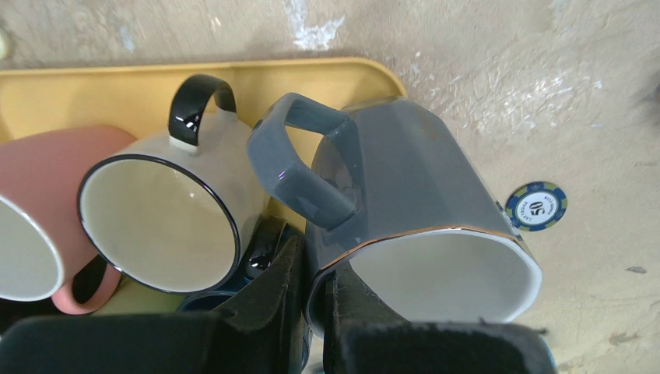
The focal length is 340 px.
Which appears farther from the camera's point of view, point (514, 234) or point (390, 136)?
point (390, 136)

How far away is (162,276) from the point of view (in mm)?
202

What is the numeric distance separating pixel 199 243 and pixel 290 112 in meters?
0.146

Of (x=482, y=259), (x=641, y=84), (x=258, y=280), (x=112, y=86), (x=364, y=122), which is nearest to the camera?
(x=258, y=280)

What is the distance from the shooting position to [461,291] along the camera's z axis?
13.1cm

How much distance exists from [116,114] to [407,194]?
0.231 meters

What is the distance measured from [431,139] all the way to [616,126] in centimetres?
15.7

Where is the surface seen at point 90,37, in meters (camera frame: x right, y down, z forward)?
(-0.161, -0.100, 0.217)

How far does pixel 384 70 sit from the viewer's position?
0.194 metres

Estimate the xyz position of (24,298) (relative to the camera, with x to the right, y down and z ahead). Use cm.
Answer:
(-17.7, 6.1, 18.8)

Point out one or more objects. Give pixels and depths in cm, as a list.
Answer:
- grey faceted ceramic mug (420, 171): 11.2 cm
- matte pink mug (47, 194): 16.4 cm
- flat yellow plastic tray (93, 89): 23.0 cm

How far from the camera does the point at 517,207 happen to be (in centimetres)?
23.5

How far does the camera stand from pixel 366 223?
0.100 metres

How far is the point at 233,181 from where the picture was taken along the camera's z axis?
0.576 feet

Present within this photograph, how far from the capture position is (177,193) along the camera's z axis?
9.33 inches

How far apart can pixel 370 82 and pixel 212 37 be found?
0.103 m

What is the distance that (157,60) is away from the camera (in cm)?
21.8

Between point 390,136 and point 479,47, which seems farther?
point 479,47
